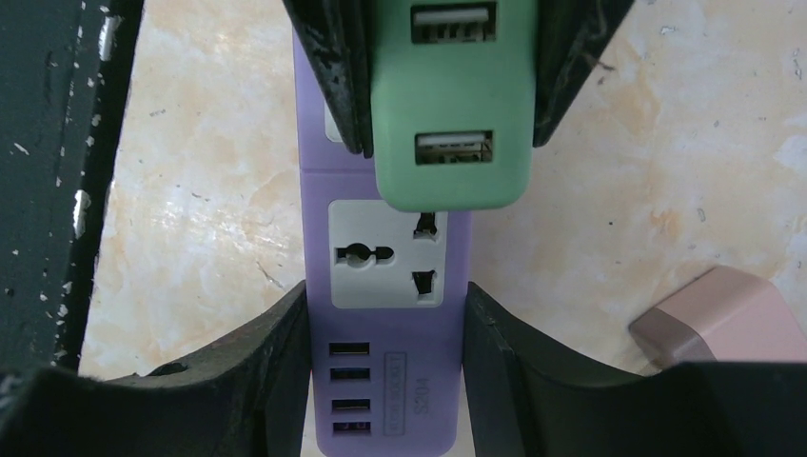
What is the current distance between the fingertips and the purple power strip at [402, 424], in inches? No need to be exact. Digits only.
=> 2
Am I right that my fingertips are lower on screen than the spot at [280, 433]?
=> no
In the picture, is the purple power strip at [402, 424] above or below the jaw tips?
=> below
